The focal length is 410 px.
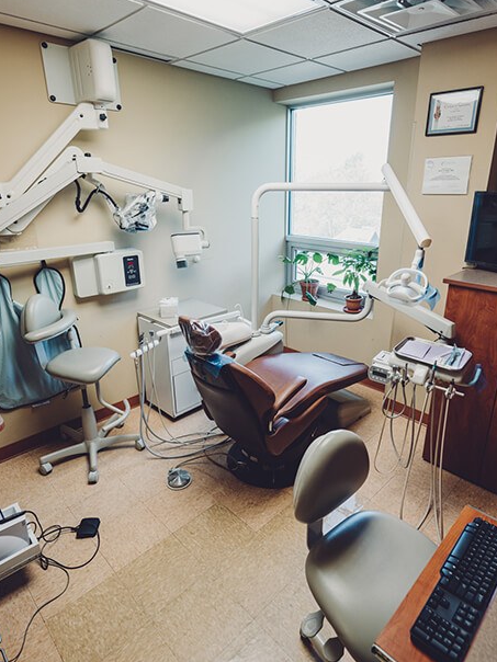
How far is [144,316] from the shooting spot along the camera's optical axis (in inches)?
118

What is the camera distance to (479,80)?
6.84 feet

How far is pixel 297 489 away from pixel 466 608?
46 centimetres

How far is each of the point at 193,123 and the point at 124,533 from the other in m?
2.71

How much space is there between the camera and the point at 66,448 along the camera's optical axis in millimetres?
2620

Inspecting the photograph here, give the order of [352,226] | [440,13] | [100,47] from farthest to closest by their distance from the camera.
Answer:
[352,226] > [100,47] > [440,13]

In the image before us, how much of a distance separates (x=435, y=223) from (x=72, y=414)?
8.84 feet

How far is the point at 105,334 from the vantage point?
9.69ft

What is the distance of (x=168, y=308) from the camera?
9.52 ft

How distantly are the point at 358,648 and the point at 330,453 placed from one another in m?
0.47

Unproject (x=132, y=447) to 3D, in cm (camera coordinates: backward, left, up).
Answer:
(-274, 74, -75)

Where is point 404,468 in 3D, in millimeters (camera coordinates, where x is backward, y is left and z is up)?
(-2455, -940, -821)

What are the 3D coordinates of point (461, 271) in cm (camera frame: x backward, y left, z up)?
(-227, -122, 35)

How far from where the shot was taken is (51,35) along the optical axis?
2.26 m

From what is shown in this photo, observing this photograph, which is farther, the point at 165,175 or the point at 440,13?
the point at 165,175

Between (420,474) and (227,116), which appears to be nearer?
(420,474)

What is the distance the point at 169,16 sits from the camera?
1.92 meters

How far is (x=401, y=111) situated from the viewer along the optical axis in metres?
2.74

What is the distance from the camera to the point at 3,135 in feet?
7.43

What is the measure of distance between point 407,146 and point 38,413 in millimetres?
3057

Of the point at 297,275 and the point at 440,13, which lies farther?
the point at 297,275

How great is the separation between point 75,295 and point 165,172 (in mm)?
1079

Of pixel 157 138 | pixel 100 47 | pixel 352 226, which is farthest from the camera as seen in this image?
pixel 352 226
